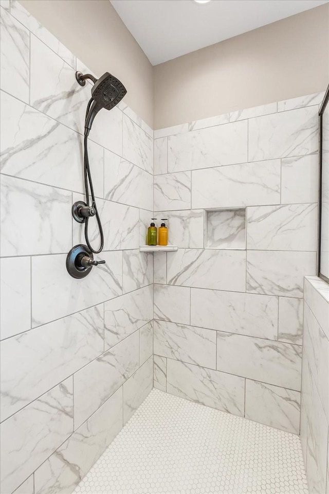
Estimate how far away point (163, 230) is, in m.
1.617
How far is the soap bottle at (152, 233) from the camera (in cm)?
159.3
